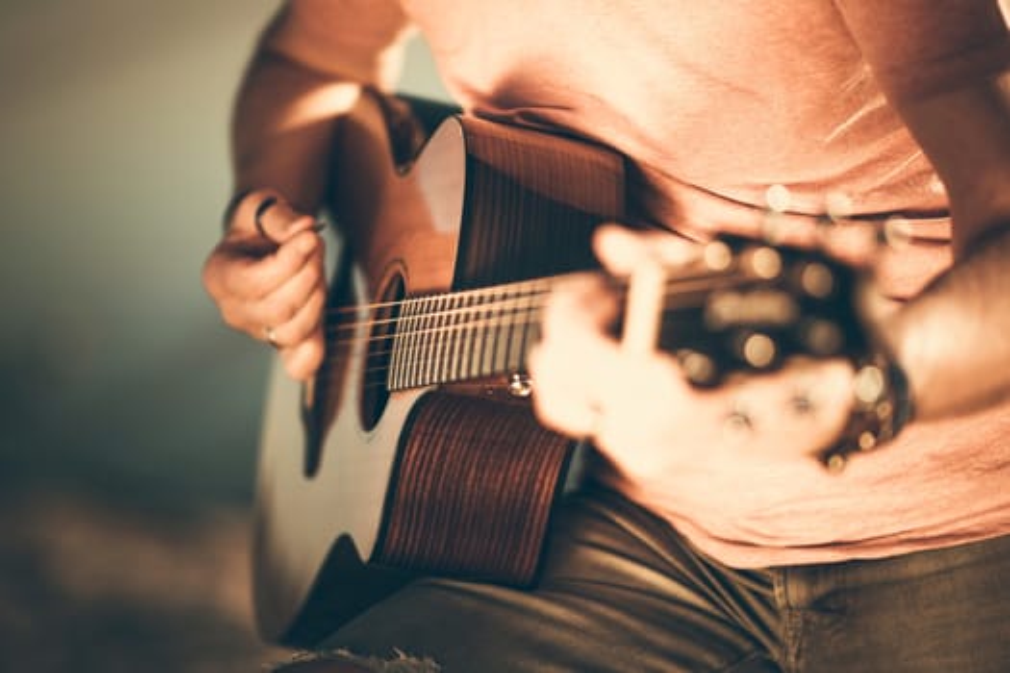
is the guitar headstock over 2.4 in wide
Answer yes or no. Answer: Yes
